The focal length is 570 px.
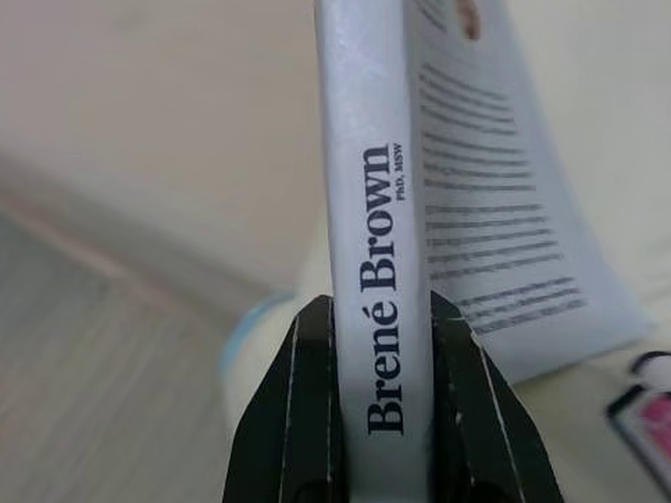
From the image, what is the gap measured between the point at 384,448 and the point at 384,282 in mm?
21

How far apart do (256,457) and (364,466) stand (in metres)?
0.015

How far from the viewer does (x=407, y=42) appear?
0.075 metres

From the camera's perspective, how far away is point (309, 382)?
0.248ft

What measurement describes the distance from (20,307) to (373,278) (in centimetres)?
96.5

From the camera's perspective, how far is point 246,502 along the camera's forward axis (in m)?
0.062

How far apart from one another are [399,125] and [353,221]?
14mm

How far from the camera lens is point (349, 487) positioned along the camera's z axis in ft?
0.243

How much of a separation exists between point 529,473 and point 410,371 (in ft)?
0.059

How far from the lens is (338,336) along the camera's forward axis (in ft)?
0.245

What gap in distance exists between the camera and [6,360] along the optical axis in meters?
0.896

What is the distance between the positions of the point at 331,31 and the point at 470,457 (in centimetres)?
5.7

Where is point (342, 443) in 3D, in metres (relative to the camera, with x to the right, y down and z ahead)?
(0.001, 0.025, 0.073)

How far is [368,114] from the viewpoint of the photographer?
0.074m

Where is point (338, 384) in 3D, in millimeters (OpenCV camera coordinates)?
(0, 18, 76)

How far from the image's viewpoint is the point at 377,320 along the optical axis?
7.3 cm

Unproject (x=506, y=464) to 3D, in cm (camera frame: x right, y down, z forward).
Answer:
(2.0, 2.4, 6.6)

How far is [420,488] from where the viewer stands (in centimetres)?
7.3
